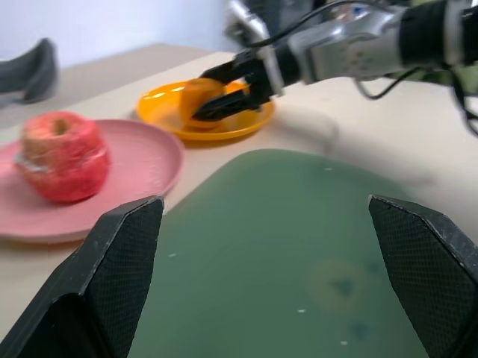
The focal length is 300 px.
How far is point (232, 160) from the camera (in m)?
0.34
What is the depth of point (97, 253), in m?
0.06
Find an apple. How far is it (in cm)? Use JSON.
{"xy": [63, 159], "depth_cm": 24.2}
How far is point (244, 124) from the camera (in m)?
0.41
